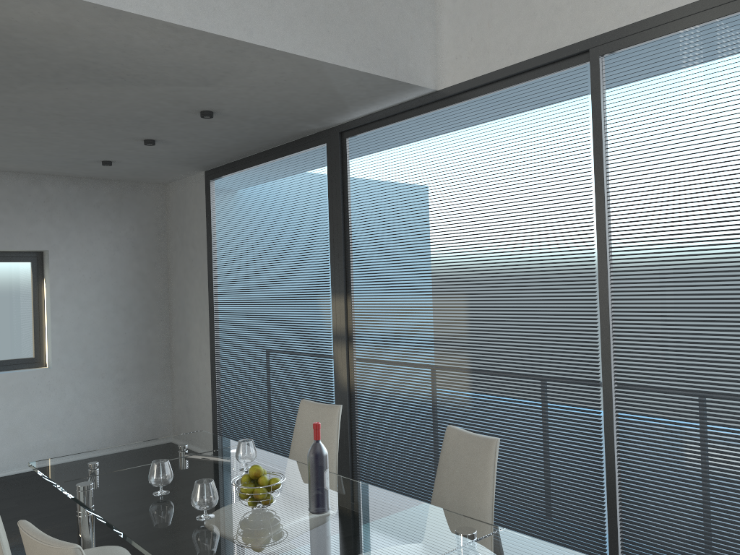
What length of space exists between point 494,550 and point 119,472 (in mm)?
1836

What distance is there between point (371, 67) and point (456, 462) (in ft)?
6.85

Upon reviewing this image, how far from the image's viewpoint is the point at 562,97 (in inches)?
125

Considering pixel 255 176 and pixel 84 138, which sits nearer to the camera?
pixel 84 138

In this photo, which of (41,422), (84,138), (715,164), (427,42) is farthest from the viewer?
(41,422)

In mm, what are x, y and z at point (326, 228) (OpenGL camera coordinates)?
(-317, 353, -4644)

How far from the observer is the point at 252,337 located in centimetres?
543

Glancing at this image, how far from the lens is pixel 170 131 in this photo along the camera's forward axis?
178 inches

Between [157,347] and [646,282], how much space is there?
5135mm

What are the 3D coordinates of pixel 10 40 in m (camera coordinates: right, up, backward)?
(-1.59, 1.05, -2.83)

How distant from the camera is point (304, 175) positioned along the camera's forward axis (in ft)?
15.9

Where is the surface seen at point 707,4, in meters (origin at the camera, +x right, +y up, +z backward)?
(1.39, 1.12, -2.63)

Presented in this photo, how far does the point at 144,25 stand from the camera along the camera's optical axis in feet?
8.94

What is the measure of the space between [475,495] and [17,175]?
5231 millimetres

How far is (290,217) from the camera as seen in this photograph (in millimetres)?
4988

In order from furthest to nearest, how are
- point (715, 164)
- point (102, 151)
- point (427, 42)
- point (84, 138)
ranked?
point (102, 151), point (84, 138), point (427, 42), point (715, 164)

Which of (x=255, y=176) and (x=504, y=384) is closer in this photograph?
(x=504, y=384)

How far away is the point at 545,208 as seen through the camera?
127 inches

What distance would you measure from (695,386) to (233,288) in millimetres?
3968

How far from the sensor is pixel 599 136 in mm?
3004

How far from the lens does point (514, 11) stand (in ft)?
11.0

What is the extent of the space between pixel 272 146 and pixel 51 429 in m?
3.38

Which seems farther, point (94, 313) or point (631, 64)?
point (94, 313)
